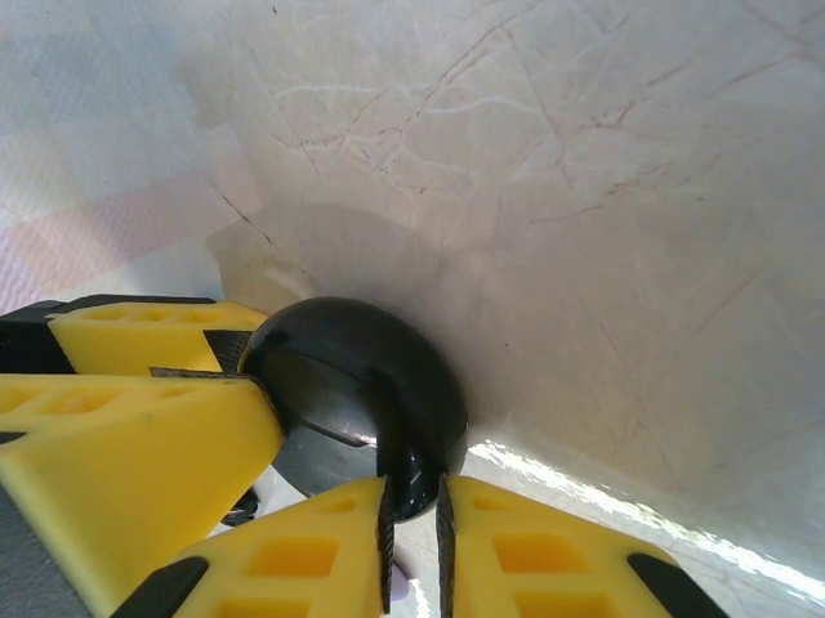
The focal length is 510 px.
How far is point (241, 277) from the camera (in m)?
0.130
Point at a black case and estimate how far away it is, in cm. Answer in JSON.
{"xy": [342, 367], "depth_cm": 8.6}
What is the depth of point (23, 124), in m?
0.174
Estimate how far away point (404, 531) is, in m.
0.141
